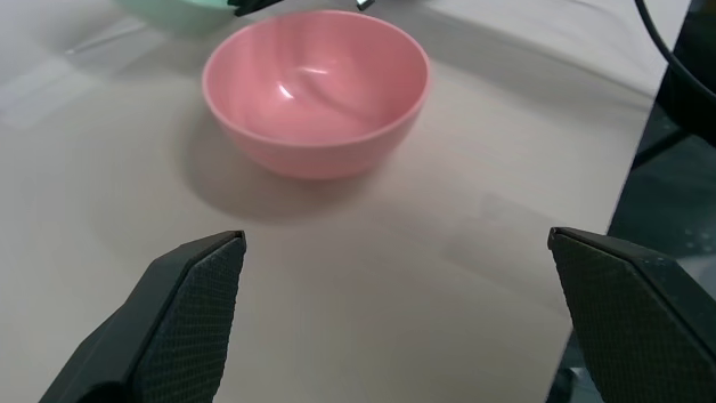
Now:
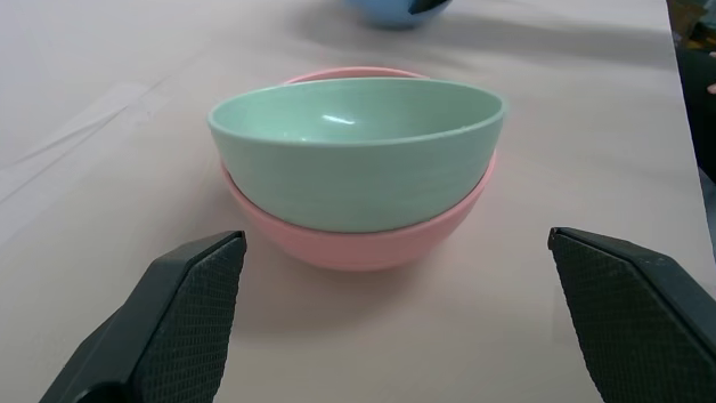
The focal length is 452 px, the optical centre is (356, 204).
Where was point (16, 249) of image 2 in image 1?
[44, 119]
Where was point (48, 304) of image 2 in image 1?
[61, 165]
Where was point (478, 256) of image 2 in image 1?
[417, 188]
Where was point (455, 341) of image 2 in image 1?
[371, 250]
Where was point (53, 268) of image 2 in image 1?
[69, 139]
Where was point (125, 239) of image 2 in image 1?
[130, 125]
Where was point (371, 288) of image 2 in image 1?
[317, 197]
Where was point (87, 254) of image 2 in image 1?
[98, 132]
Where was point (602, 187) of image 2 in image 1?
[556, 151]
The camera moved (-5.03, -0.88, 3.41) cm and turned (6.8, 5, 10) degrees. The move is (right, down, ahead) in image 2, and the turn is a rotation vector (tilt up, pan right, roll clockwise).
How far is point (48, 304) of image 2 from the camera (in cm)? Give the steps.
In image 1: (61, 165)
Lens distortion: small
Corrected for the turn = (61, 165) rotated by (-6.8, -5, -10) degrees = (2, 277)
Shift in x = 2 - 48 = -46 px
Pixels from centre = 2 - 356 = -354 px
Depth = (focal length × move right - pixels from centre × move ahead) / shift = (452 × (-5.03) - (-354) × 3.41) / (-46) = (-2273.56 - (-1207.14)) / (-46) = -1066.42 / (-46) = 23.2 cm
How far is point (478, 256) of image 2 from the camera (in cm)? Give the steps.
In image 1: (417, 188)
Lens distortion: small
Corrected for the turn = (417, 188) rotated by (-6.8, -5, -10) degrees = (378, 235)
Shift in x = 378 - 478 = -100 px
Pixels from centre = 378 - 356 = 22 px
Depth = (focal length × move right - pixels from centre × move ahead) / shift = (452 × (-5.03) - 22 × 3.41) / (-100) = (-2273.56 - 75.02) / (-100) = -2348.58 / (-100) = 23.5 cm
